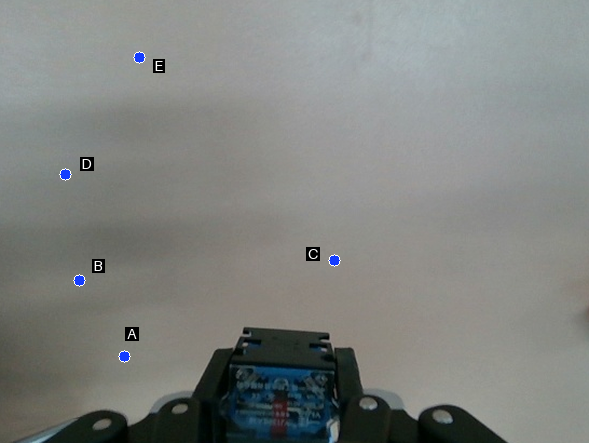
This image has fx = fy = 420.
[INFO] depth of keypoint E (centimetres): 34.8
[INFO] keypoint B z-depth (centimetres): 40.8
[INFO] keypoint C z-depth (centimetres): 42.2
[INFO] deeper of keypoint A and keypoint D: keypoint A
